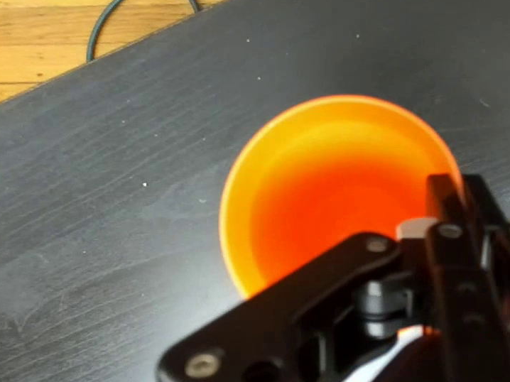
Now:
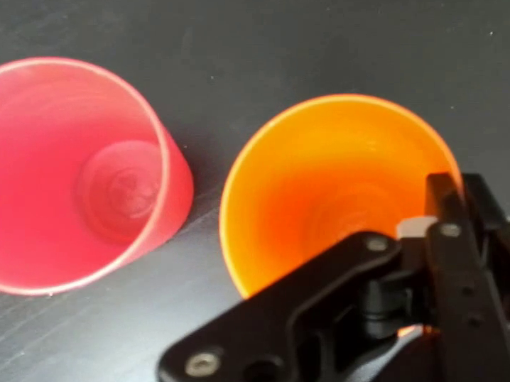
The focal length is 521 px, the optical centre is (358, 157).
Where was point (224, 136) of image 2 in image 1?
hidden
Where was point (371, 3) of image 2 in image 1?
out of view
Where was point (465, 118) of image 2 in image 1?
out of view
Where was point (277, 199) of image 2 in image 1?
moved
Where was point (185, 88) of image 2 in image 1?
hidden
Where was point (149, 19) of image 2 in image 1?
hidden
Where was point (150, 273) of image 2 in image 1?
out of view
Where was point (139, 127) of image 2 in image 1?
hidden
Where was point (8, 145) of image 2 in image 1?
hidden
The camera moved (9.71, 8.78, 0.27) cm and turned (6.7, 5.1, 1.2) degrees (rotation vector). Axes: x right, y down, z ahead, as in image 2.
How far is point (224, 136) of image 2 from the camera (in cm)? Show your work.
Match in image 1: hidden, so can't triangulate
Depth ≈ 25.7 cm
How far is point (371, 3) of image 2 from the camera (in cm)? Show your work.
Match in image 1: out of view, so can't triangulate
Depth ≈ 27.4 cm
